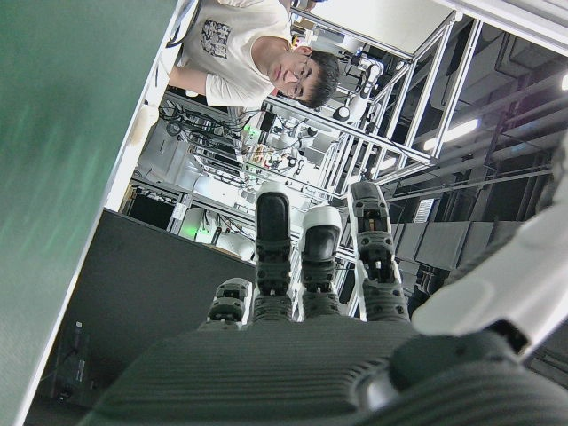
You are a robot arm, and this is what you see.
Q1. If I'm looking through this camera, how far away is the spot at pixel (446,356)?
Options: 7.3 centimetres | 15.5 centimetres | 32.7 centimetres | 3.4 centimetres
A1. 7.3 centimetres

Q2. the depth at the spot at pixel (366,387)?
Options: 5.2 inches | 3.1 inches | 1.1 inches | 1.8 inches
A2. 3.1 inches

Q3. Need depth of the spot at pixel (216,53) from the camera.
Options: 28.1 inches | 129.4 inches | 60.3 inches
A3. 60.3 inches

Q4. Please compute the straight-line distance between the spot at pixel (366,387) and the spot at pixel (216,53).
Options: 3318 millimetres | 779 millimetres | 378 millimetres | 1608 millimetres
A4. 1608 millimetres

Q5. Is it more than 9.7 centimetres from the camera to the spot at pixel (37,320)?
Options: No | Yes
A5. Yes

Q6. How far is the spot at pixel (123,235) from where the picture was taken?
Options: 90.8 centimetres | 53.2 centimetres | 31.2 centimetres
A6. 53.2 centimetres

